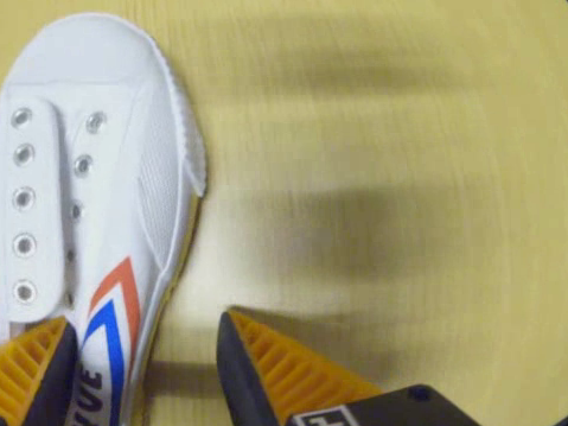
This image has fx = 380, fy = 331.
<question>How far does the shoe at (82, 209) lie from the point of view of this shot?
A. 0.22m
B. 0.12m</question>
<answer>B</answer>
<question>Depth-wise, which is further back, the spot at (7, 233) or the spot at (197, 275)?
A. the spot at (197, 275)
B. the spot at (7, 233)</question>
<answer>A</answer>
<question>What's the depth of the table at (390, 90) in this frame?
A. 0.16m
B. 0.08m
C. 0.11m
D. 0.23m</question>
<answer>A</answer>
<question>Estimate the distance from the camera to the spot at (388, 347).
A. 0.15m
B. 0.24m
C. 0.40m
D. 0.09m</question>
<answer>A</answer>
